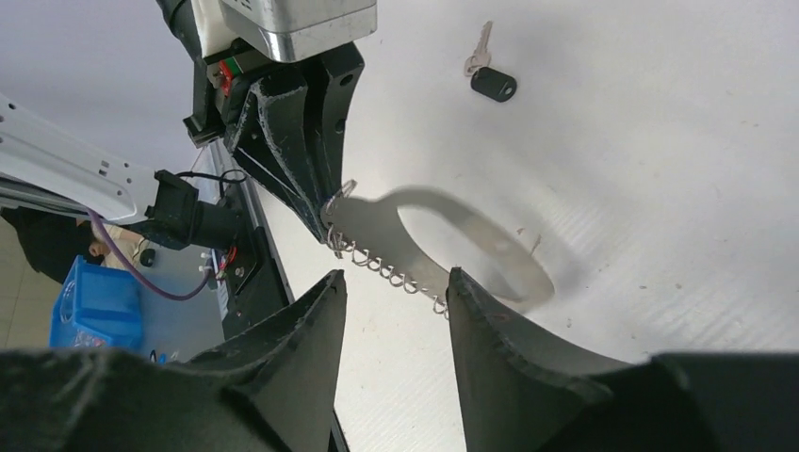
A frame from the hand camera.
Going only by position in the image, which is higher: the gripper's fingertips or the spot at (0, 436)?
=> the gripper's fingertips
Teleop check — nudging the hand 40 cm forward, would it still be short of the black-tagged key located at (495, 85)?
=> no
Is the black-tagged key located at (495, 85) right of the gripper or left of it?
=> right
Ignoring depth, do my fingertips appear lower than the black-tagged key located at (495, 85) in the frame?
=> yes
